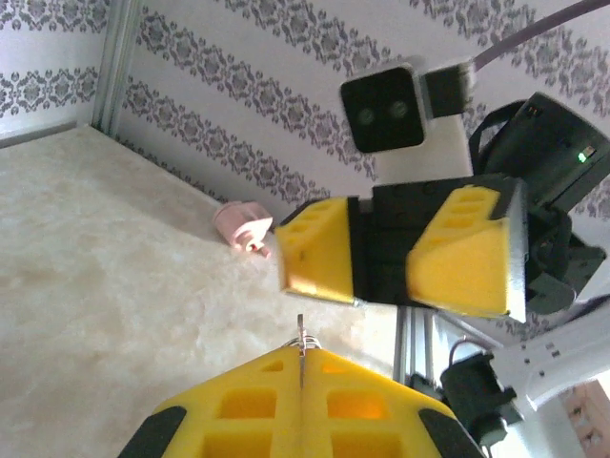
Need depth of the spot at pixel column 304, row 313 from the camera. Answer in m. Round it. The depth is 0.60m.
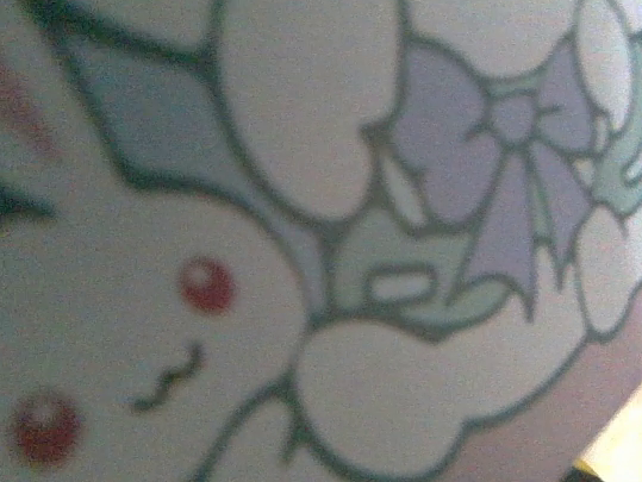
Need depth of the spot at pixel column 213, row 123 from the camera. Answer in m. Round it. The depth is 0.04m.
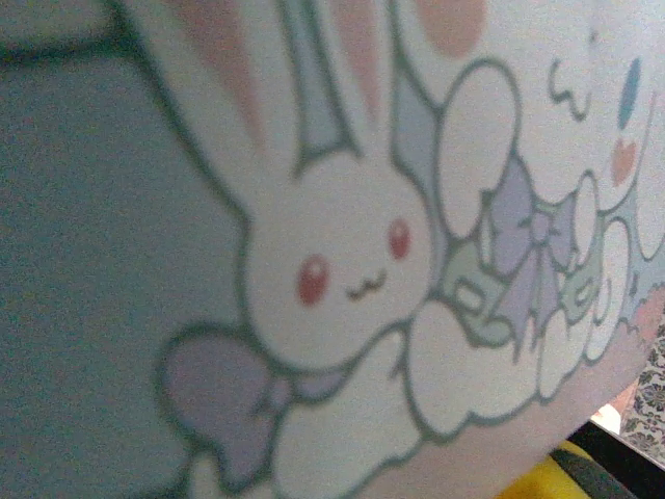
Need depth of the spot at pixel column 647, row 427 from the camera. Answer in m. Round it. The depth is 0.47m.
